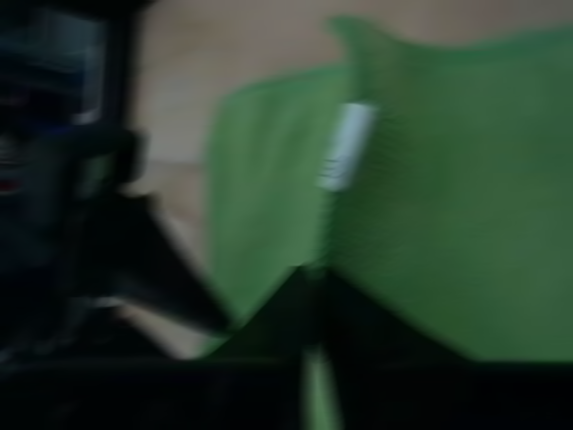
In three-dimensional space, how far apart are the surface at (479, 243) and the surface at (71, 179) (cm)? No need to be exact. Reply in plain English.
It comes to 16 centimeters.
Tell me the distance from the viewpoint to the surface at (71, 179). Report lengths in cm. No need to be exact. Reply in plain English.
16 centimeters, roughly.
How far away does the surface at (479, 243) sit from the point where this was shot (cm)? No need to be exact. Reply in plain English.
Its depth is about 13 centimeters.
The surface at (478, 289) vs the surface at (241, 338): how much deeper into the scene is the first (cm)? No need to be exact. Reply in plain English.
My estimate is 7 centimeters.
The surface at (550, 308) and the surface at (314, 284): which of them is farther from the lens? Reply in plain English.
The surface at (550, 308) is farther.
